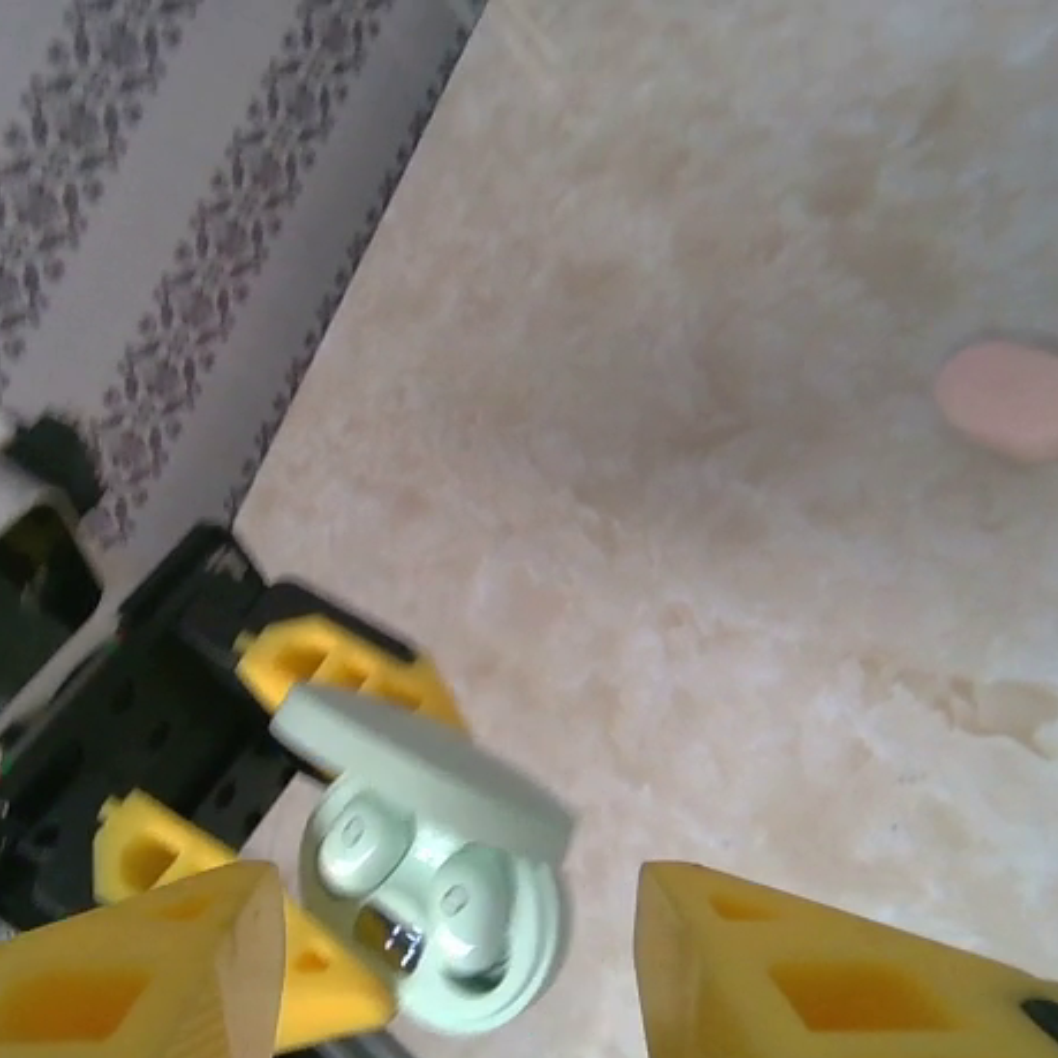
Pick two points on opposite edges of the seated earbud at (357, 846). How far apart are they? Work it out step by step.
Actual size ≈ 1.4 cm
Endpoints: (331, 829), (392, 870)
Size in pixels = √((392 − 331)² + (870 − 829)²) = 73 px
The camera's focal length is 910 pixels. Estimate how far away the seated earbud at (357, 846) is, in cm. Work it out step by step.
Distance from the camera = focal length × actual size / size in pixels = 910 × 1.4 / 73 = 17.5 cm
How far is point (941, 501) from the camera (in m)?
0.396
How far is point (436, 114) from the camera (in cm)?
70.3
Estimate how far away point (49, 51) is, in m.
0.572
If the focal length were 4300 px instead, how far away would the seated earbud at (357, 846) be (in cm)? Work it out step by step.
Distance from the camera = focal length × actual size / size in pixels = 4300 × 1.4 / 73 = 82.5 cm
